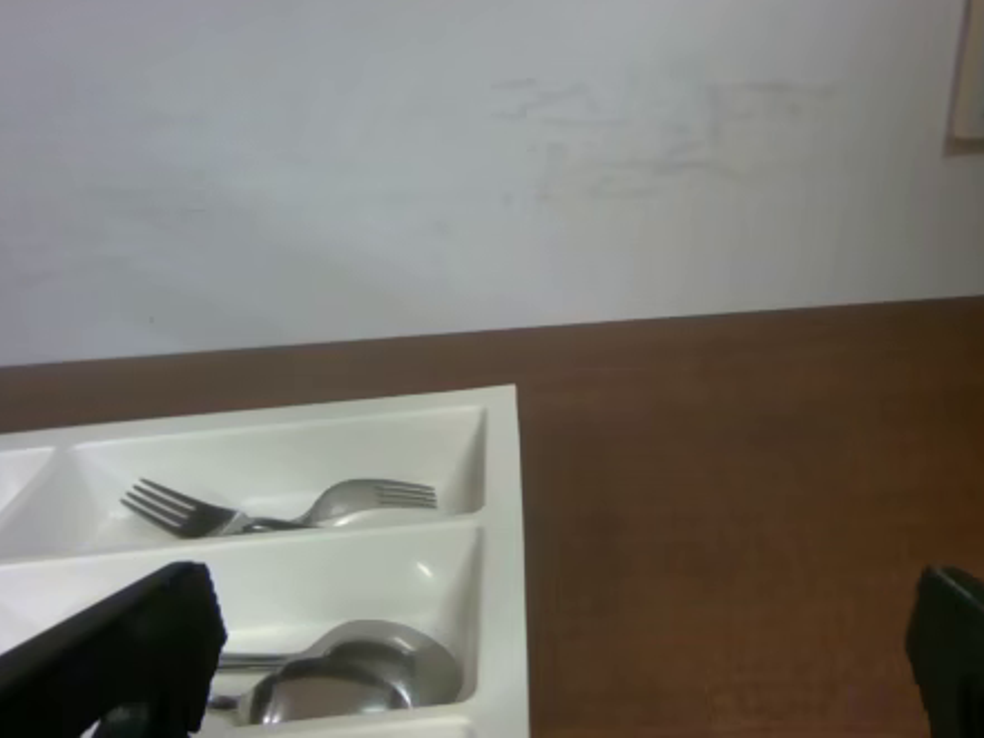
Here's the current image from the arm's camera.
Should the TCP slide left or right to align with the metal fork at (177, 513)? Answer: left
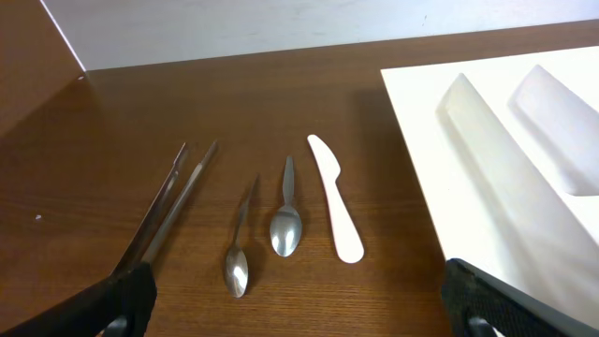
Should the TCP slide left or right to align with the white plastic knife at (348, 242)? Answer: right
